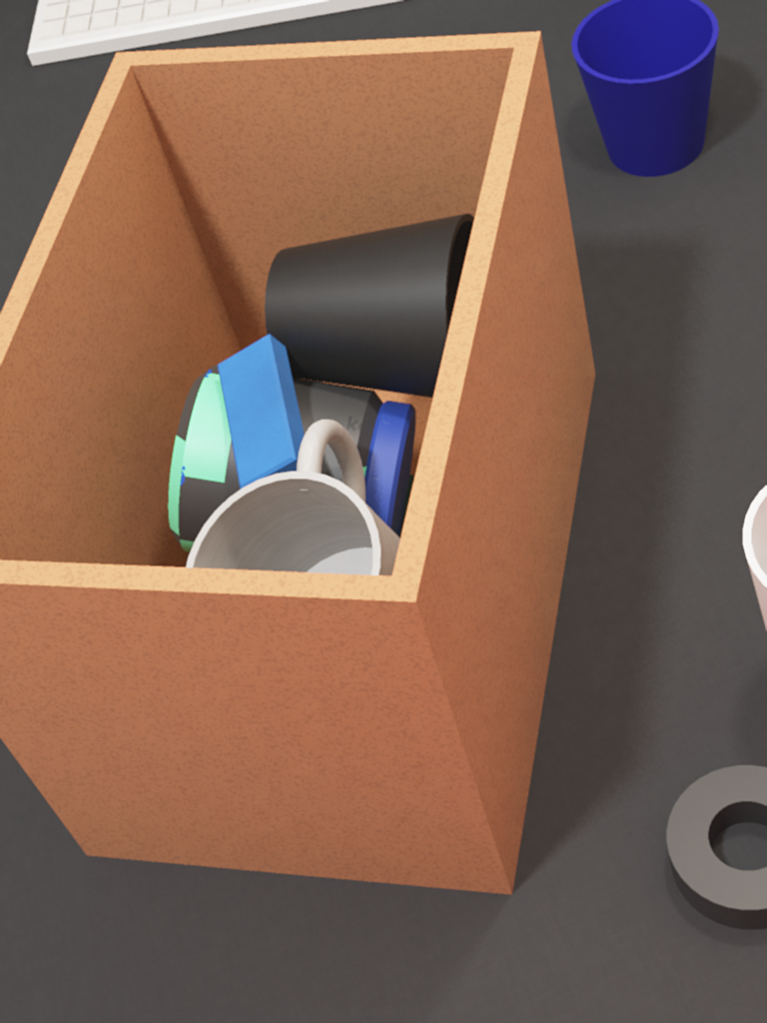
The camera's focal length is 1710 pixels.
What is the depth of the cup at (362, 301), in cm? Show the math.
Physical size ≈ 6.9 cm
Edge pixels: (350, 386), (373, 231)
Size in pixels = √((373 - 350)² + (386 - 231)²) = 157 px
Depth = focal length · physical size / size in pixels = 1710 · 6.9 / 157 = 75.2 cm
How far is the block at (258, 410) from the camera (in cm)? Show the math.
Physical size ≈ 3.1 cm
Edge pixels: (226, 417), (296, 404)
Size in pixels = √((296 - 226)² + (417 - 404)²) = 71 px
Depth = focal length · physical size / size in pixels = 1710 · 3.1 / 71 = 74.7 cm
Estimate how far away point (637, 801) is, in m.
0.748
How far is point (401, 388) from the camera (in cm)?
75.8
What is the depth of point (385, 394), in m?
0.926
